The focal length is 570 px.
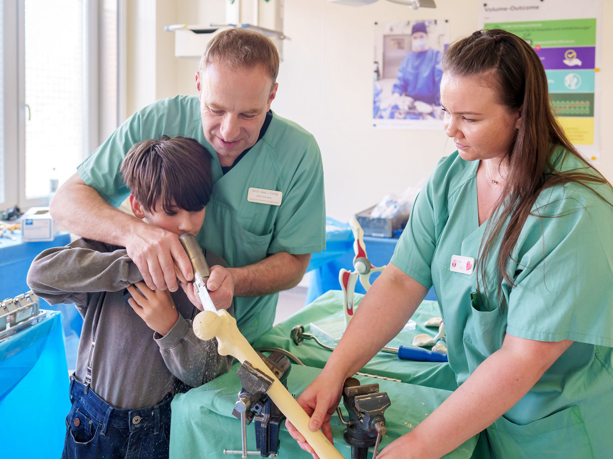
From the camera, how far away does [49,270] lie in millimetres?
1237

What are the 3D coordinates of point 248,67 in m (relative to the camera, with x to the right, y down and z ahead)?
(-0.13, -0.38, 1.32)

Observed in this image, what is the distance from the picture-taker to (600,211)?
1.00 meters

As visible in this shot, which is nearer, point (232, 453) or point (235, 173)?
point (232, 453)

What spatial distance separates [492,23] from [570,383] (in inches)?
144

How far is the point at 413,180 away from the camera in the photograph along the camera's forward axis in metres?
4.45

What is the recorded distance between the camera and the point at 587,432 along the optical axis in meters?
1.04

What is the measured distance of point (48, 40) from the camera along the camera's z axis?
3820 millimetres

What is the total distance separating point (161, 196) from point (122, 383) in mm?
432

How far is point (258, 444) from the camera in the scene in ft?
3.40

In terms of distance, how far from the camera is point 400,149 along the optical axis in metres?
4.45

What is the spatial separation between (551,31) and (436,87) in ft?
2.85

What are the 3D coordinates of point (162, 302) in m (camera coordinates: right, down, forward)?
(-0.31, 0.16, 1.23)

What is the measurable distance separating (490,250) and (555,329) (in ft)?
0.70

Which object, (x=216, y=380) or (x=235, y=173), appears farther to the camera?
(x=235, y=173)

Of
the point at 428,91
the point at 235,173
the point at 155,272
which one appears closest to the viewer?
the point at 155,272

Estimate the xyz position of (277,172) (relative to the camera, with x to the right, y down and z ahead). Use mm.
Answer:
(-78, -154, 1543)

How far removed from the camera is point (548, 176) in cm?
108

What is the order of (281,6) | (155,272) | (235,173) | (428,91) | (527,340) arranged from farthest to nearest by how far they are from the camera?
(428,91), (281,6), (235,173), (155,272), (527,340)

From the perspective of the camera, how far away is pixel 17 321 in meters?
1.59

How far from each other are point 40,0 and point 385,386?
142 inches

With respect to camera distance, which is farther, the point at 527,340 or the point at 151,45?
the point at 151,45

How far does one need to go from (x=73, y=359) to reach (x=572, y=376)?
8.21ft
